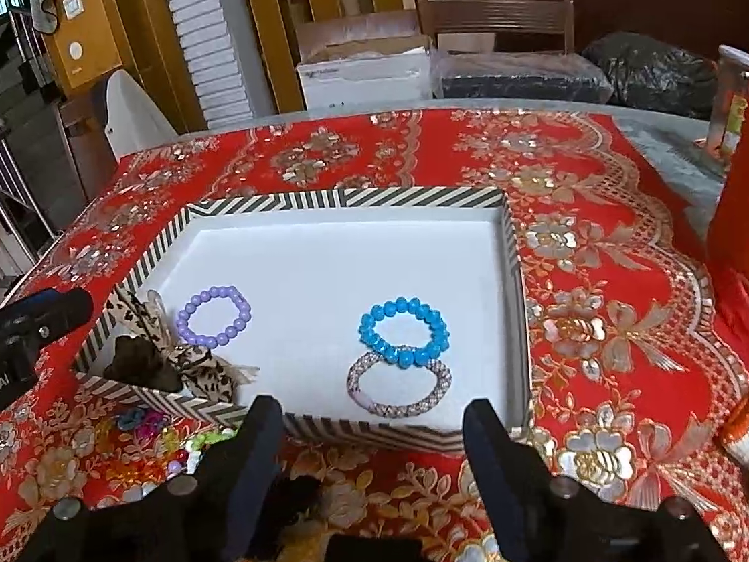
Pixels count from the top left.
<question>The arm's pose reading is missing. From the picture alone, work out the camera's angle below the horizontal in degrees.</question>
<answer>42</answer>
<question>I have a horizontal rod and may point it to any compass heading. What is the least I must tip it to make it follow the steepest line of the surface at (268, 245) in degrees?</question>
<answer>2</answer>
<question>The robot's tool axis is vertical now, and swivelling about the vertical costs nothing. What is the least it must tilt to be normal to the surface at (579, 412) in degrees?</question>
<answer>0</answer>
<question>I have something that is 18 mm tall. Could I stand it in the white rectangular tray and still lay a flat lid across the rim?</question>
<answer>Yes.</answer>
